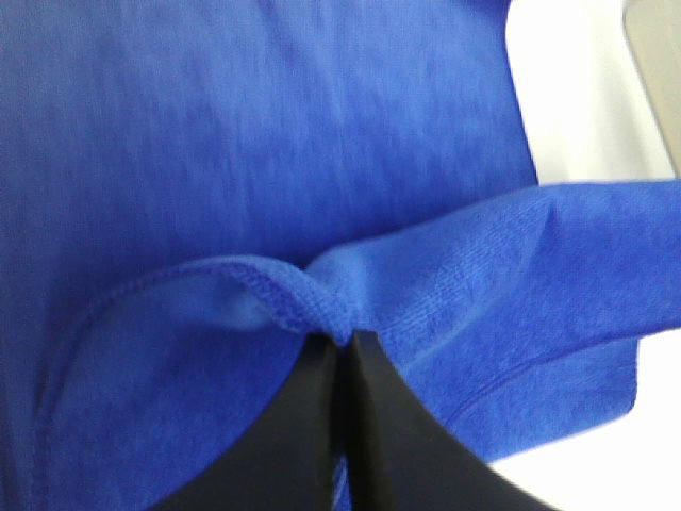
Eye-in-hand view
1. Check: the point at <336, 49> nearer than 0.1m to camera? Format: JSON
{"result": false}
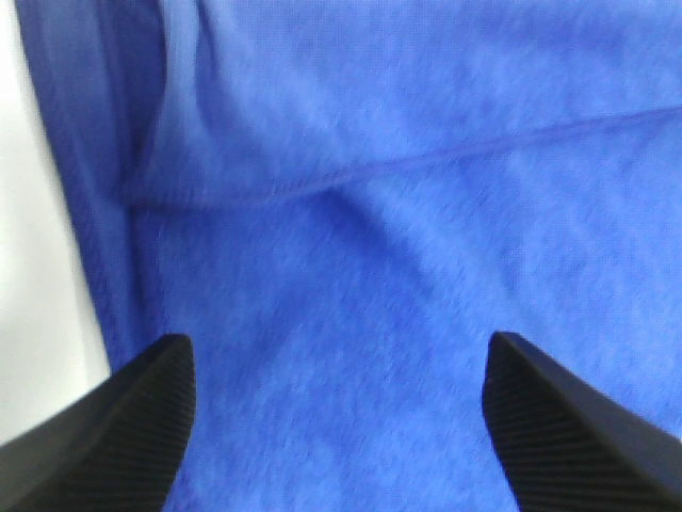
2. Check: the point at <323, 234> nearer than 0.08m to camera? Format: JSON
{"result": false}
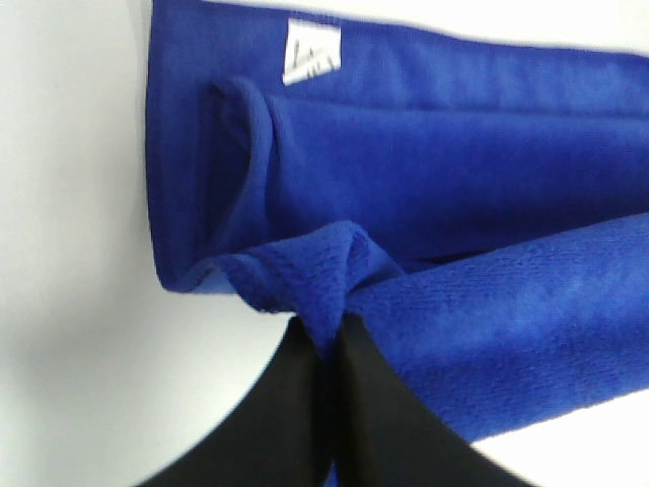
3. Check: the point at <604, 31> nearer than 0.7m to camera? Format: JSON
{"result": true}
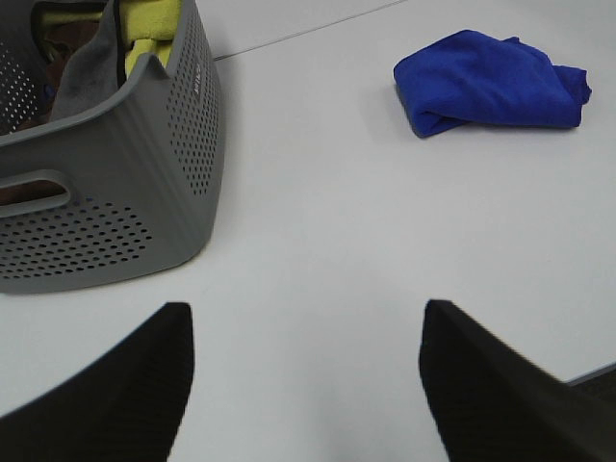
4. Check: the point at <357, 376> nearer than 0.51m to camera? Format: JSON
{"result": true}
